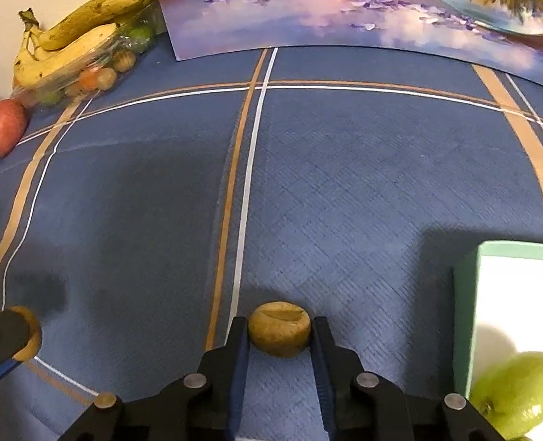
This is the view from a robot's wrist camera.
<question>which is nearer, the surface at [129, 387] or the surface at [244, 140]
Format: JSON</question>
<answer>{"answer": "surface at [129, 387]"}</answer>
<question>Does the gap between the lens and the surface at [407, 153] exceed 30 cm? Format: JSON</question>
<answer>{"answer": false}</answer>
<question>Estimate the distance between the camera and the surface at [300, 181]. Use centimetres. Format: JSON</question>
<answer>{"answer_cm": 16.2}</answer>
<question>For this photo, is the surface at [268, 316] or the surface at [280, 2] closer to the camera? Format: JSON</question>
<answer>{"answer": "surface at [268, 316]"}</answer>
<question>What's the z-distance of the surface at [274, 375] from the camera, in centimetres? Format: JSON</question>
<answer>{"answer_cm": 11.9}</answer>
